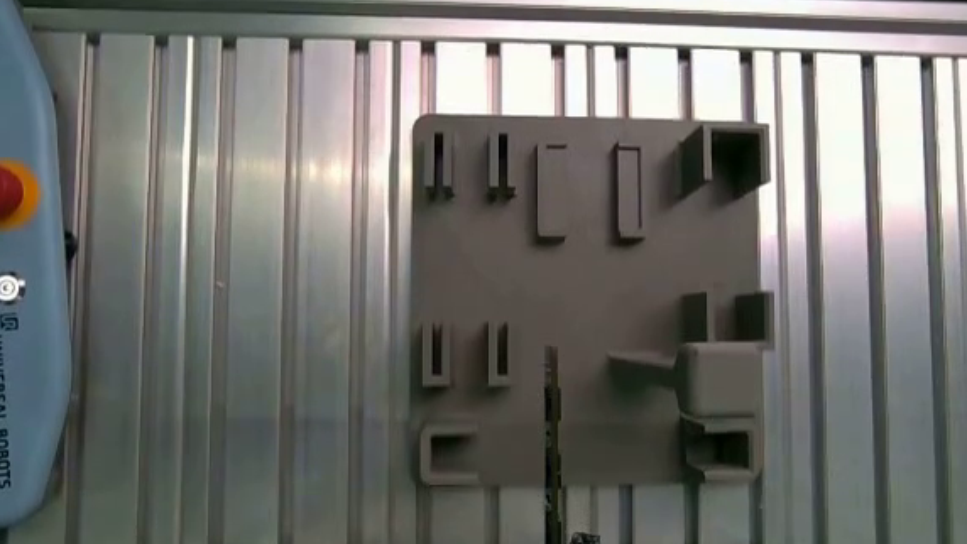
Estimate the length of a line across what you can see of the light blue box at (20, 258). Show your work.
Physical size ≈ 27.2 cm
Edge pixels: (20, 12), (20, 521)
Size in the image = 521 − 12 = 509 px
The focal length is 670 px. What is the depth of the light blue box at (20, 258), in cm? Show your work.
Depth = focal length × physical size / size in the image = 670 × 27.2 / 509 = 35.8 cm
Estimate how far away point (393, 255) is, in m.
0.395
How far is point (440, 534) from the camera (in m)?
0.386
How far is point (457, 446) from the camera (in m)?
0.375
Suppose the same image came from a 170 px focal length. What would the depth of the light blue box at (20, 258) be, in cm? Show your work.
Depth = focal length × physical size / size in the image = 170 × 27.2 / 509 = 9.1 cm
